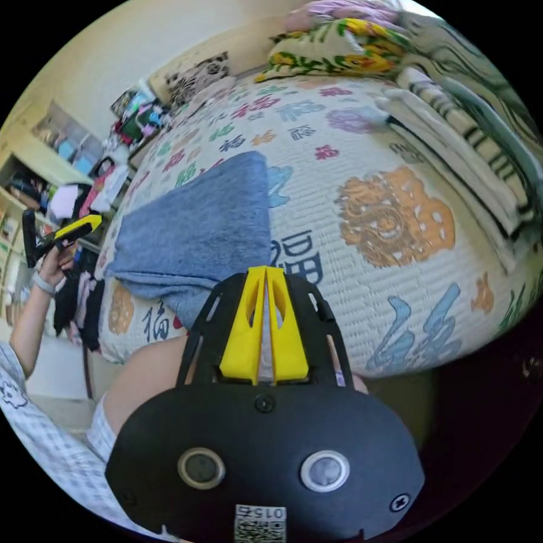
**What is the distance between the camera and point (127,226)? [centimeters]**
34.5 centimeters or so.

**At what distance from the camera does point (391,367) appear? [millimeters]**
145 millimeters, roughly.

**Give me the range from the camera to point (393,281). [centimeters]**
That's 15.7 centimeters.

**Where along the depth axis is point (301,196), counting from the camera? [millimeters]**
Depth: 231 millimeters.

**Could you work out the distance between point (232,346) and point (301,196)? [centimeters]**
My estimate is 22.4 centimeters.

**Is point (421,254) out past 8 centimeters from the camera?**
Yes.

